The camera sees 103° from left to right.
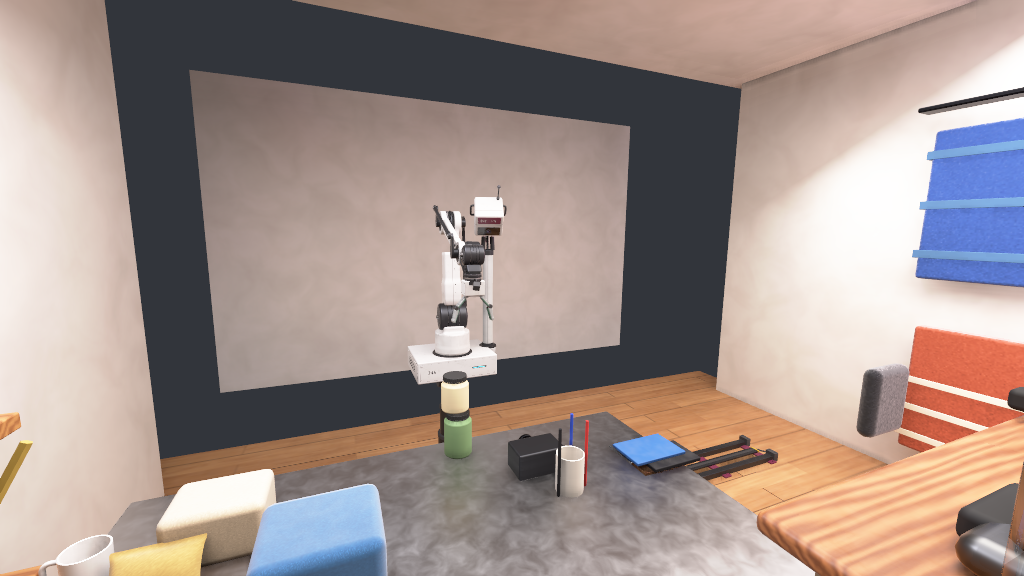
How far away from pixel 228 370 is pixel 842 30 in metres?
5.821

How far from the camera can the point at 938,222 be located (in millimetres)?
2496

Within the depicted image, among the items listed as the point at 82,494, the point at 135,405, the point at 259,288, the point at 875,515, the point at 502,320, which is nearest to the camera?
the point at 875,515

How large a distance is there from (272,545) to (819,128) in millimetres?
4175

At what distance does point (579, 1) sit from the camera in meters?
2.480

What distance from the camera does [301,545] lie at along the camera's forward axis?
2.541 ft

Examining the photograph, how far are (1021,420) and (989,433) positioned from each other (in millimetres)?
221

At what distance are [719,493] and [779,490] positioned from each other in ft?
5.962

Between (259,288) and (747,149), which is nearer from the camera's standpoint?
(747,149)

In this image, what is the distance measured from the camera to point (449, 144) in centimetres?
458.7

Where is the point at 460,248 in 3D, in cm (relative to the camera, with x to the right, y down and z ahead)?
(-19.5, -14.9, 154.9)

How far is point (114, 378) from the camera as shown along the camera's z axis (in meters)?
2.032

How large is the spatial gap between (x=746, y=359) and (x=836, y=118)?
2.143 m

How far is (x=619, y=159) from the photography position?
5.469 m

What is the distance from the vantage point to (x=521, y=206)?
16.472 ft

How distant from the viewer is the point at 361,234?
14.311ft

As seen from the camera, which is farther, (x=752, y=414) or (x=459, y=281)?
(x=752, y=414)

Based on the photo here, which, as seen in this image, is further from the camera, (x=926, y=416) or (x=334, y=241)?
(x=334, y=241)

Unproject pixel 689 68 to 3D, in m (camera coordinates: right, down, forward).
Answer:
(1.510, -1.867, 3.488)

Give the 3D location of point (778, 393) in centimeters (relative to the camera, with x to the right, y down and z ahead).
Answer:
(237.0, 93.8, 364.8)

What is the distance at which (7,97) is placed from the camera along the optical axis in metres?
1.451

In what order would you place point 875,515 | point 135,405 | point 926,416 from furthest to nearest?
1. point 926,416
2. point 135,405
3. point 875,515

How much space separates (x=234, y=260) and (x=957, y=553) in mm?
4792
